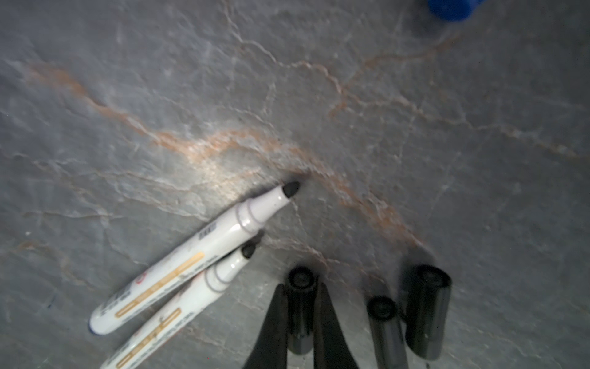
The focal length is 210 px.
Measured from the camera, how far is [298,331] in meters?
0.090

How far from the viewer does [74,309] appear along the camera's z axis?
0.384ft

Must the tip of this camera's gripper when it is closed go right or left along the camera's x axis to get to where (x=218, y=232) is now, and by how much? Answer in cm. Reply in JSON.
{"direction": "left", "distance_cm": 2.9}

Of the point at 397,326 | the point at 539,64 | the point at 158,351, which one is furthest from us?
the point at 158,351

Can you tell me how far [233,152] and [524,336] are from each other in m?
0.150

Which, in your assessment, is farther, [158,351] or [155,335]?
[158,351]

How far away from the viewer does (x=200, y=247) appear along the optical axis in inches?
3.17

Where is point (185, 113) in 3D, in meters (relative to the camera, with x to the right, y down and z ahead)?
(-0.043, -0.023, 0.079)

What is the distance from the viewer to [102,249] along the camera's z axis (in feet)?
0.336

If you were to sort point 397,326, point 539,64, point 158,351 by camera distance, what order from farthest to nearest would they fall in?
point 158,351 > point 397,326 > point 539,64

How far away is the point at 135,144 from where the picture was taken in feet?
0.278

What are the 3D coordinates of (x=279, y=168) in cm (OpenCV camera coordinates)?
(-0.7, -0.3, 8.2)

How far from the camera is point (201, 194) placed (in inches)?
3.47

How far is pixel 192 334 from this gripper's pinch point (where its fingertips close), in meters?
0.068

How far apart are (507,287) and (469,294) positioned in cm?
1.5

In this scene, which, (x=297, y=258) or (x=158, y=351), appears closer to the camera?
(x=297, y=258)

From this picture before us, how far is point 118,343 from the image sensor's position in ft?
0.400

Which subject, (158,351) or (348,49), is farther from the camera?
(158,351)

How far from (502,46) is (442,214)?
5.5 centimetres

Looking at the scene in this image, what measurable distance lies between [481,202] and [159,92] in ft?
0.419

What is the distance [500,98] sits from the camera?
2.68 inches

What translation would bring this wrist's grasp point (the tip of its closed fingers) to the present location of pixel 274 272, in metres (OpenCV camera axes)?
(-0.010, -0.009, 0.002)

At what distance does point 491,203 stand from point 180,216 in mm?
127

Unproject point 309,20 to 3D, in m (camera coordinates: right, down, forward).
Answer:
(0.004, -0.047, 0.067)

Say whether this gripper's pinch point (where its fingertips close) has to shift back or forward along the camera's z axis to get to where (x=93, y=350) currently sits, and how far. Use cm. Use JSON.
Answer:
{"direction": "forward", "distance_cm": 3.2}

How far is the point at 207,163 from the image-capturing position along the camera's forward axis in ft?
0.275

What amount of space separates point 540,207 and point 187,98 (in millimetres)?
137
